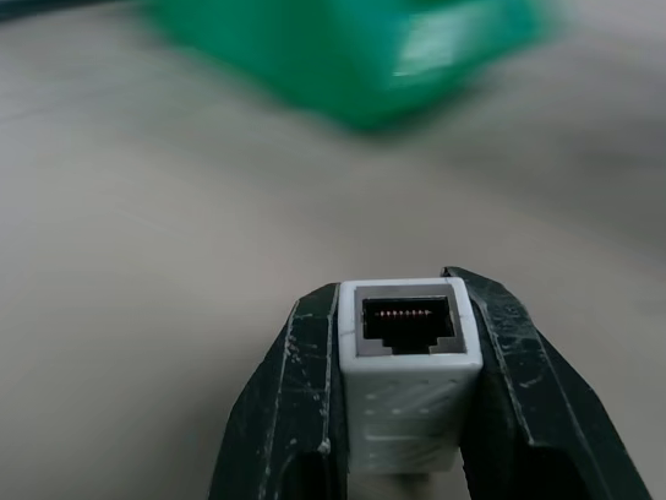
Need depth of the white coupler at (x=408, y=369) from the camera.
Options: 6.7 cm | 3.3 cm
6.7 cm
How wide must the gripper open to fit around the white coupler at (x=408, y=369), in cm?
1.9 cm
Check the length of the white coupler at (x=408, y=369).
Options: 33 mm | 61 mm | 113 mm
33 mm
